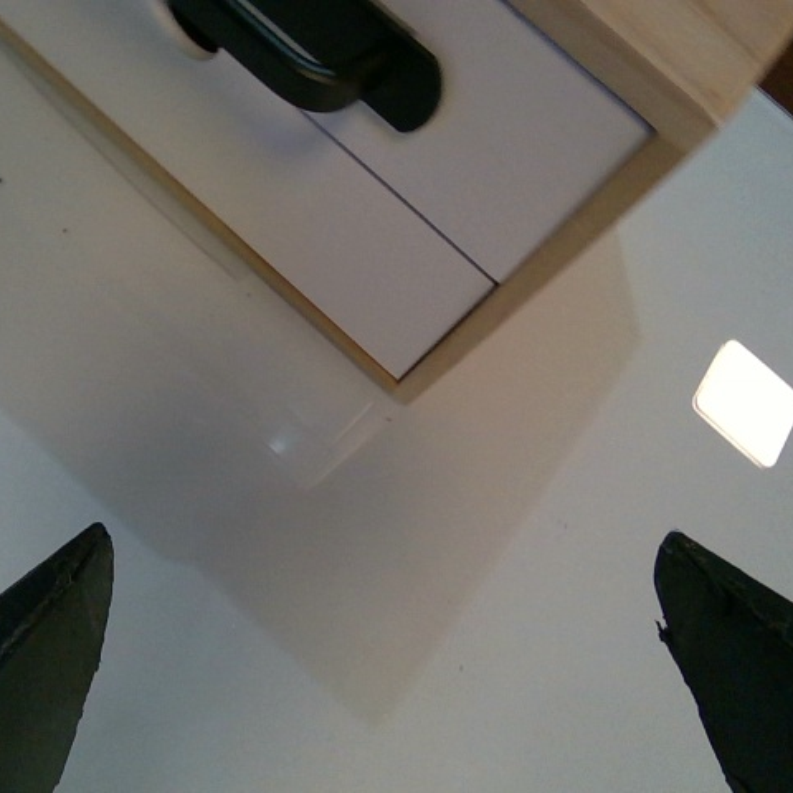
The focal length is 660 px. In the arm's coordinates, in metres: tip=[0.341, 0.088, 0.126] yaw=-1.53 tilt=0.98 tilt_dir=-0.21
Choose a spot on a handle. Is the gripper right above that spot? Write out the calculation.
Handle: pixel (322, 53)
Where the gripper would land: (171, 637)
Gap right in the picture: about 0.001 m
Gap up in the picture: about 0.149 m
Picture right, in the arm's axes = (cos(yaw), sin(yaw)) = (cos(-1.53), sin(-1.53)) = (0.041, -0.999)
Picture up, in the arm's axes = (-sin(yaw), cos(yaw)) = (0.999, 0.041)
Move = gap right * picture right + gap up * picture up = 0.001 * (0.041, -0.999) + 0.149 * (0.999, 0.041) = (0.149, 0.005) m
New position = tip + move = (0.341, 0.088) + (0.149, 0.005) = (0.490, 0.093) m
Length of the move = sqrt(0.149^2 + 0.005^2) = 0.149 m
Lined up (within 0.02 m)? 0.149 >= 0.02, so no
